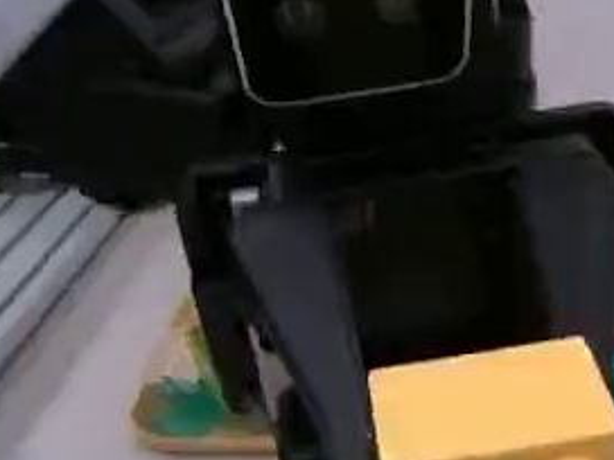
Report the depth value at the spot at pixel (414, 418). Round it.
Roughly 5 inches
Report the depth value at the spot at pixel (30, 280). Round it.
Roughly 28 inches
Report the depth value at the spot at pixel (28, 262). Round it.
Roughly 29 inches
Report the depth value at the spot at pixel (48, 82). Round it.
Roughly 11 inches
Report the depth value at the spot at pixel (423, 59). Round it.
Roughly 7 inches
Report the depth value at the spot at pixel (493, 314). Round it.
Roughly 8 inches
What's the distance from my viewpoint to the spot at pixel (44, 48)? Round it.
Roughly 11 inches
